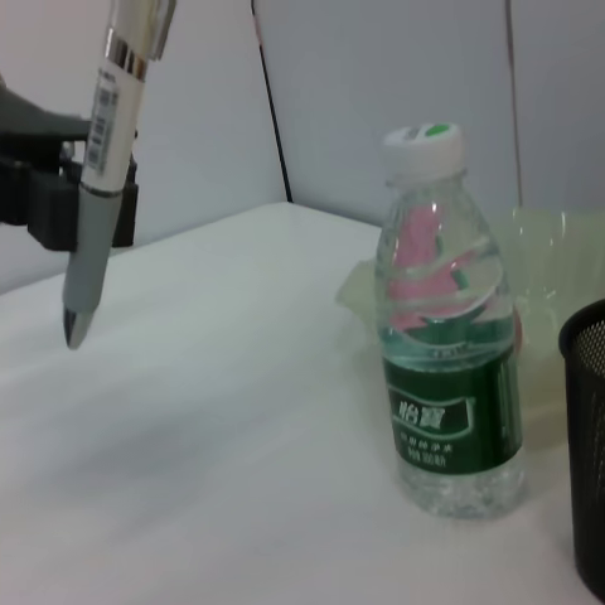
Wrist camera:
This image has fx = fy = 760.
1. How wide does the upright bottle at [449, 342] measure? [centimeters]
Approximately 6.0 cm.
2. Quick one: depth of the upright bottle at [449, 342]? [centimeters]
About 32.4 cm from the camera.
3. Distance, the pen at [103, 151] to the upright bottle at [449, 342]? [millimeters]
That's roughly 163 mm.
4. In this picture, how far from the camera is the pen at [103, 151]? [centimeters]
The camera is 30.4 cm from the pen at [103, 151].
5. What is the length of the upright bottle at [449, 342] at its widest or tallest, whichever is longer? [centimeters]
About 18.1 cm.
